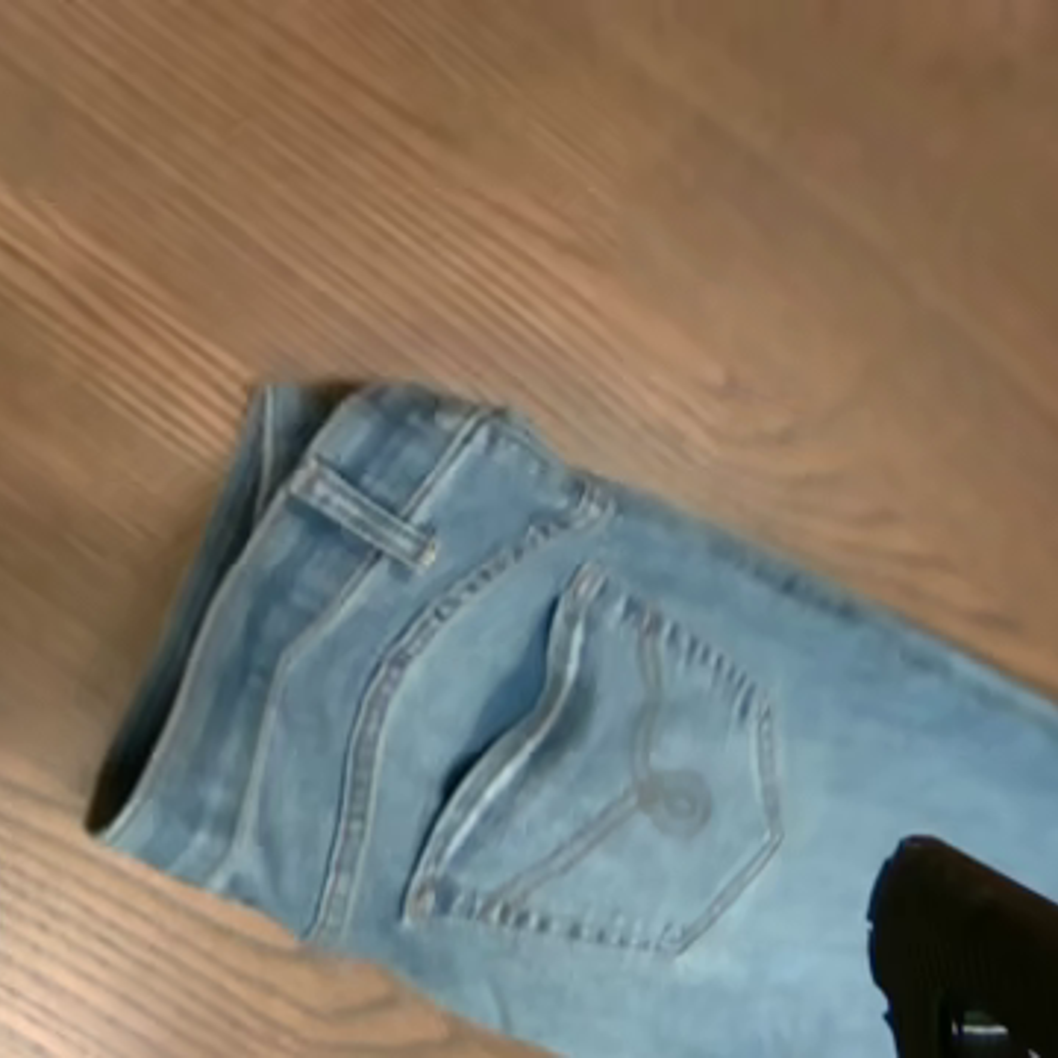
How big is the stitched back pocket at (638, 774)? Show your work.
Actual size: about 13.5 cm
Endpoints: (548, 934), (711, 648)
Apparent size = sqrt((711 - 548)^2 + (934 - 648)^2) = 329 px
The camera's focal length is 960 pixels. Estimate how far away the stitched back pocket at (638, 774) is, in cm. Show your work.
Distance from the camera = focal length * actual size / apparent size = 960 * 13.5 / 329 = 39.4 cm
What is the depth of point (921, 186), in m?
0.43
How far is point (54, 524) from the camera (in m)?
0.34
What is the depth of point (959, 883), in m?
0.08
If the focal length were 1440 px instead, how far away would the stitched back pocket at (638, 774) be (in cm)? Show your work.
Distance from the camera = focal length * actual size / apparent size = 1440 * 13.5 / 329 = 59.1 cm
